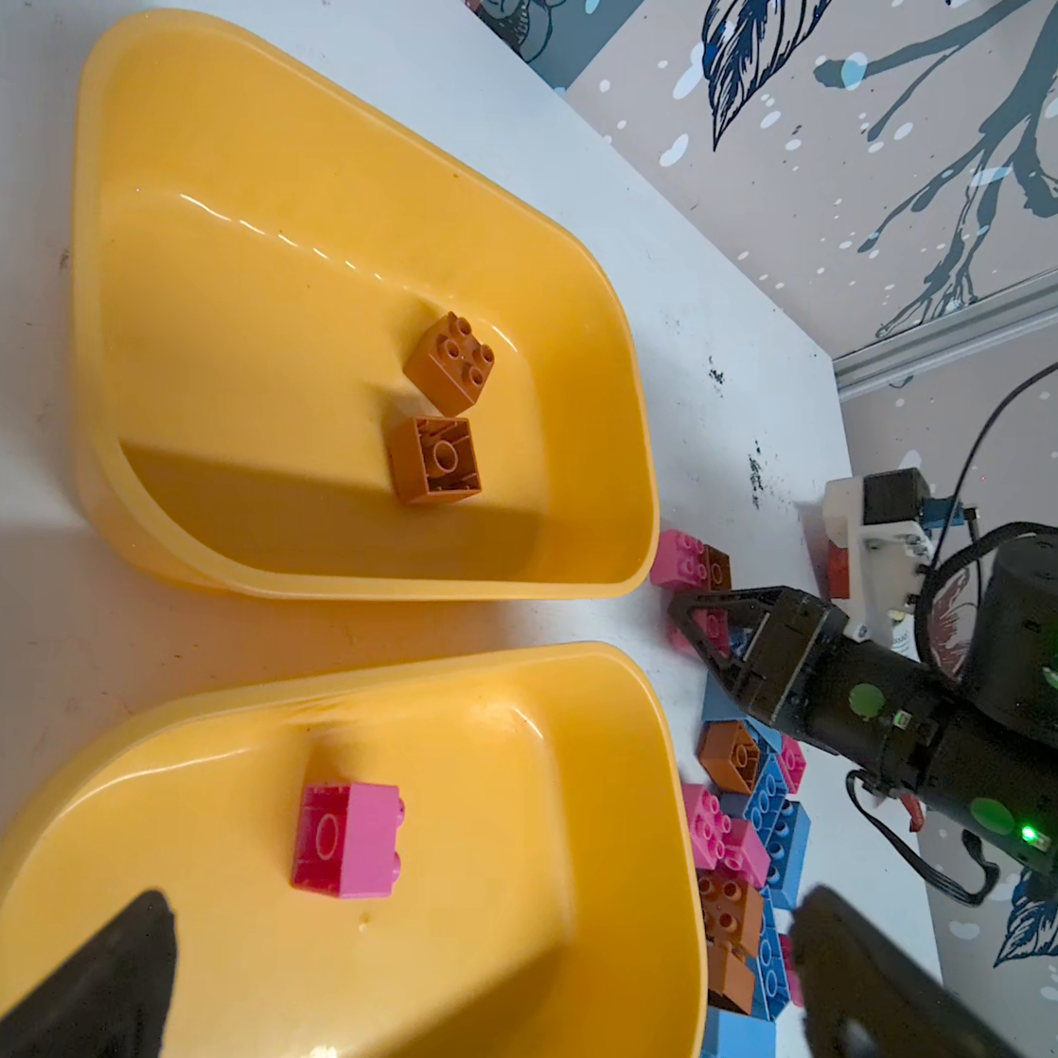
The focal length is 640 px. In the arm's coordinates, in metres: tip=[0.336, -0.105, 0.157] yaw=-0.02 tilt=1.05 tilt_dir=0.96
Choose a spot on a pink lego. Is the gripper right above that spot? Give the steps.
Pink lego: at (349, 865)
Where the gripper would land: (159, 857)
Offset right in the picture ≈ 0.045 m
Offset up in the picture ≈ -0.003 m
Picture right, in the arm's axes = (cos(yaw), sin(yaw)) = (cos(-0.02), sin(-0.02)) = (1.000, -0.020)
Picture up, in the arm's axes = (-sin(yaw), cos(yaw)) = (0.020, 1.000)
Move = offset right * picture right + offset up * picture up = 0.045 * (1.000, -0.020) + (-0.003) * (0.020, 1.000) = (0.045, -0.004) m
Target = tip + move = (0.336, -0.105) + (0.045, -0.004) = (0.381, -0.109) m
Length of the move = sqrt(0.045^2 + (-0.004)^2) = 0.045 m
Lined up (within 0.02 m)? 0.045 >= 0.02, so no
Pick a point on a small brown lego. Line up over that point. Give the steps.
Small brown lego: at (450, 361)
Where the gripper would land: (159, 857)
Offset right in the picture ≈ 0.086 m
Offset up in the picture ≈ 0.189 m
Picture right, in the arm's axes = (cos(yaw), sin(yaw)) = (cos(-0.02), sin(-0.02)) = (1.000, -0.020)
Picture up, in the arm's axes = (-sin(yaw), cos(yaw)) = (0.020, 1.000)
Move = offset right * picture right + offset up * picture up = 0.086 * (1.000, -0.020) + 0.189 * (0.020, 1.000) = (0.090, 0.187) m
Target = tip + move = (0.336, -0.105) + (0.090, 0.187) = (0.426, 0.082) m
Length of the move = sqrt(0.090^2 + 0.187^2) = 0.208 m
Already lined up (within 0.02 m)? 0.208 >= 0.02, so no
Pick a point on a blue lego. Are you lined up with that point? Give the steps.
Blue lego: at (784, 845)
Where the gripper would land: (159, 857)
Offset right in the picture ≈ 0.372 m
Offset up in the picture ≈ -0.015 m
Picture right, in the arm's axes = (cos(yaw), sin(yaw)) = (cos(-0.02), sin(-0.02)) = (1.000, -0.020)
Picture up, in the arm's axes = (-sin(yaw), cos(yaw)) = (0.020, 1.000)
Move = offset right * picture right + offset up * picture up = 0.372 * (1.000, -0.020) + (-0.015) * (0.020, 1.000) = (0.372, -0.022) m
Target = tip + move = (0.336, -0.105) + (0.372, -0.022) = (0.708, -0.127) m
Length of the move = sqrt(0.372^2 + (-0.022)^2) = 0.373 m
Lined up (within 0.02 m)? 0.373 >= 0.02, so no
